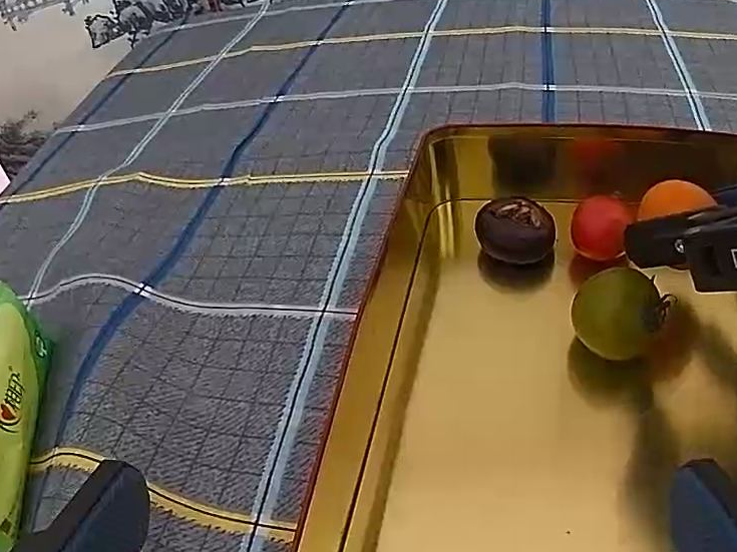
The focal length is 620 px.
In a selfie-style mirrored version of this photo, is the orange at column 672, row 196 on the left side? Yes
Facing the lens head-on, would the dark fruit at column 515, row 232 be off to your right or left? Left
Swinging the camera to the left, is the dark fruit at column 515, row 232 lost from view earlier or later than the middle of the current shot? Earlier
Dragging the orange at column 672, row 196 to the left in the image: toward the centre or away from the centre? Toward the centre
